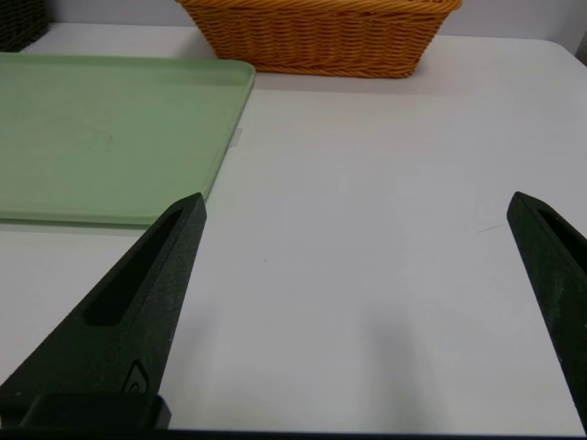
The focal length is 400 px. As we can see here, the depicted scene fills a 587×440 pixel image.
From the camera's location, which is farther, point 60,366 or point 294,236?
point 294,236

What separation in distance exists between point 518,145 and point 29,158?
1.343 ft

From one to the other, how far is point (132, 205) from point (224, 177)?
0.223 ft

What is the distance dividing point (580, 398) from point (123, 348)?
0.295 ft

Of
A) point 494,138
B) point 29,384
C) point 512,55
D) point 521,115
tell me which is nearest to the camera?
point 29,384

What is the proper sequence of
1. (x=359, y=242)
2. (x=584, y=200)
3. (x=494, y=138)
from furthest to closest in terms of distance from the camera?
1. (x=494, y=138)
2. (x=584, y=200)
3. (x=359, y=242)

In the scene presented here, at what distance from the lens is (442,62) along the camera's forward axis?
481 mm

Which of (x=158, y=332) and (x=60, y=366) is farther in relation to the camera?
(x=158, y=332)

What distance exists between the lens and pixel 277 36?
1.369 ft

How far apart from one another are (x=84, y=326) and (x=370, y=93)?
15.45 inches

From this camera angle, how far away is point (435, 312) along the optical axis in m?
0.213

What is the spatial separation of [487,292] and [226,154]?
223 millimetres

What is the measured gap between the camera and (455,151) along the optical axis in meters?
0.329

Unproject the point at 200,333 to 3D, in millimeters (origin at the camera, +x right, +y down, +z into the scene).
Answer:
(-48, 59, 209)

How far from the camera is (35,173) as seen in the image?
31.5cm

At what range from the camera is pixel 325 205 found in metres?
0.283

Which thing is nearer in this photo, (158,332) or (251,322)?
(158,332)

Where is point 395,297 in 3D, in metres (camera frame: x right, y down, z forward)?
(0.058, 0.044, 0.221)

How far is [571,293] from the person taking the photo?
8.1 cm

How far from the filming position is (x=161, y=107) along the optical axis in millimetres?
392

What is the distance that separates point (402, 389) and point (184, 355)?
107mm

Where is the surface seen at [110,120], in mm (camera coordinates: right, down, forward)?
(-166, -91, 374)

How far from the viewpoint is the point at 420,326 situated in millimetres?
206
